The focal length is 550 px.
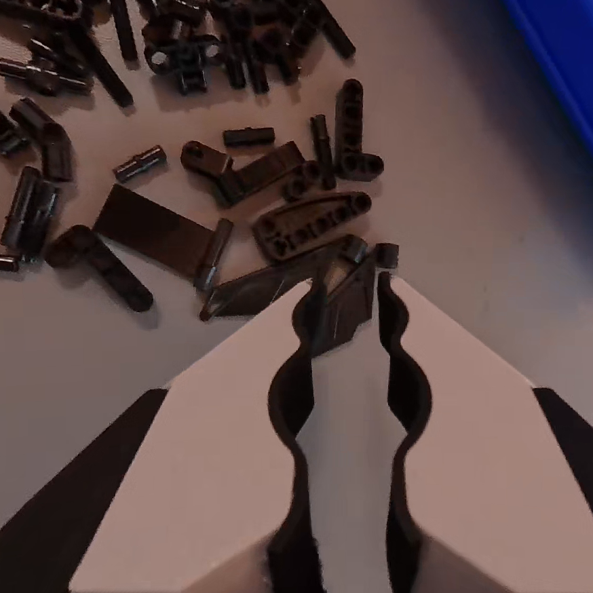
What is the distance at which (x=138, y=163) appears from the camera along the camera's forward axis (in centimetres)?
17.4

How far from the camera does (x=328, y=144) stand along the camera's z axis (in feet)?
0.616

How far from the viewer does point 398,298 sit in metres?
0.120

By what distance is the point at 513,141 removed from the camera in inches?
8.15

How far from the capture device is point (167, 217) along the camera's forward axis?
0.178m

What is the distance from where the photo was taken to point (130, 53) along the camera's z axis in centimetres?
17.7

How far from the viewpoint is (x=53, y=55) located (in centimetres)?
17.2

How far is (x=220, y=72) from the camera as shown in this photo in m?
0.186

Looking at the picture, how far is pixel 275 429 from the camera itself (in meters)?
0.085
